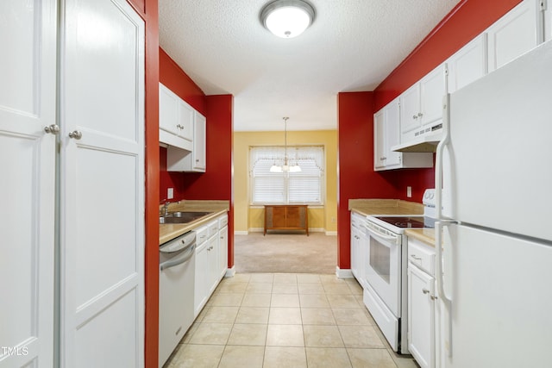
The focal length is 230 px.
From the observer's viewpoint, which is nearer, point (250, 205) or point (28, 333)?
point (28, 333)

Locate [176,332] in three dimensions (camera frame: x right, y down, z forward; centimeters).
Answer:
(-71, 106, 164)

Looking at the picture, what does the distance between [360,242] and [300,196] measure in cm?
320

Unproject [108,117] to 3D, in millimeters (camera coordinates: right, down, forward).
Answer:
(-689, -273, 939)

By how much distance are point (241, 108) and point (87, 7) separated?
312 centimetres

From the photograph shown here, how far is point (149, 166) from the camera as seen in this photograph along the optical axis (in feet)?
3.96

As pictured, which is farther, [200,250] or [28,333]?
[200,250]

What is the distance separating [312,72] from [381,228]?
184cm

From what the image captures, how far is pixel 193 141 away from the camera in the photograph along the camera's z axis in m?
2.71

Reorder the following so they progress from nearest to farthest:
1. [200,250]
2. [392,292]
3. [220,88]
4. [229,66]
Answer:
[392,292] < [200,250] < [229,66] < [220,88]

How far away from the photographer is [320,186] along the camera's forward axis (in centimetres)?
573

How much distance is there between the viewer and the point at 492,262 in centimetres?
77

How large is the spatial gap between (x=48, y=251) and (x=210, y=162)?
254 cm

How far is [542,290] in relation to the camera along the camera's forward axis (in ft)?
2.05

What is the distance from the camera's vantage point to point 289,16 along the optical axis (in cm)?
163

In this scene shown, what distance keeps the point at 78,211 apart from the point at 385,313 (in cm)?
209

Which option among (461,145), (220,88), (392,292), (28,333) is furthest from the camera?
(220,88)

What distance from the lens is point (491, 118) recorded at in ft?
2.56

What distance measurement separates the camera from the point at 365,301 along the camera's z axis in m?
2.31

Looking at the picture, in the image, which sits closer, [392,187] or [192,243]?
[192,243]

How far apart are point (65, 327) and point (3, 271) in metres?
0.30

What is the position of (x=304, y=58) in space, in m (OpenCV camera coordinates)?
(0.29, -1.27, 2.30)

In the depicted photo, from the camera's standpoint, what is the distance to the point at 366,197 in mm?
3123
